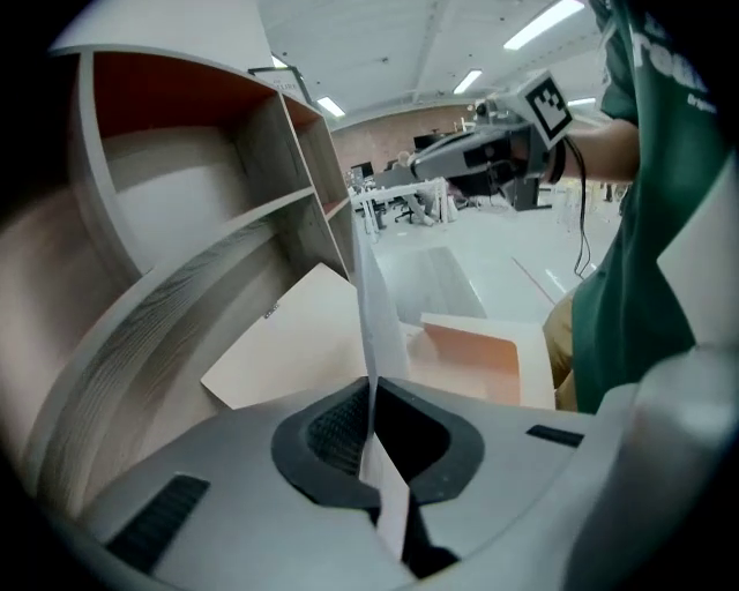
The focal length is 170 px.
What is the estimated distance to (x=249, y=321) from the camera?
0.276 metres

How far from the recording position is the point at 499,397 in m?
0.214

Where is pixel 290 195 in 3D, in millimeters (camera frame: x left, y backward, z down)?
(122, -235, -152)

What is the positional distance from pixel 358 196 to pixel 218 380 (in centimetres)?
252.4

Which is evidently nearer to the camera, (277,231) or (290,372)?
(290,372)

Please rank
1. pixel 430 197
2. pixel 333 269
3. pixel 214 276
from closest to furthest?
1. pixel 214 276
2. pixel 333 269
3. pixel 430 197

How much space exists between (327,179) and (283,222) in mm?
264

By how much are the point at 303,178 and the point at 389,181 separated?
2342 mm

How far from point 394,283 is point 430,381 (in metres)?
0.317

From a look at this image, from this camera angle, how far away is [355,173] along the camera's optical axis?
230.7 centimetres

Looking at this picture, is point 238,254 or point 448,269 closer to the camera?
point 238,254

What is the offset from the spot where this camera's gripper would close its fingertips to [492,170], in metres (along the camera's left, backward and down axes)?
(-0.126, -0.032, -0.188)

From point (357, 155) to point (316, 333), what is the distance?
530.6 centimetres

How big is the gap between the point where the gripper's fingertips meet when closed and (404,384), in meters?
0.020

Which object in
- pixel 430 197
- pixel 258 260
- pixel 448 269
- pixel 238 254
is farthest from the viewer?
pixel 430 197

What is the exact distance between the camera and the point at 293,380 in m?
0.244

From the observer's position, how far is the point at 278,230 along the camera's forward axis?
353 mm

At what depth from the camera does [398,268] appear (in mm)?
587

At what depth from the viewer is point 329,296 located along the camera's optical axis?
35.8 centimetres

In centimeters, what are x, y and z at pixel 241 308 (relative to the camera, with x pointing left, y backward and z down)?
(22.1, -26.2, 2.6)

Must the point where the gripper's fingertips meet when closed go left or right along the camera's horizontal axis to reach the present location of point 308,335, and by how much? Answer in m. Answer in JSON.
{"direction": "left", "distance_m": 0.115}

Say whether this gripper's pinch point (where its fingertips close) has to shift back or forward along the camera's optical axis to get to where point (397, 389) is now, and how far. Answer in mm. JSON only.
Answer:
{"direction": "back", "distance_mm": 20}

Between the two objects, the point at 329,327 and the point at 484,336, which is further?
the point at 329,327

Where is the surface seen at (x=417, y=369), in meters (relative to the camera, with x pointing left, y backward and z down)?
(-0.088, -0.299, 0.141)

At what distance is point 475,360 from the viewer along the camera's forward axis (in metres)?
0.275

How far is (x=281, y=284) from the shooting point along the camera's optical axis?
371 millimetres

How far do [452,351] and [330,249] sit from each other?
33.9 cm
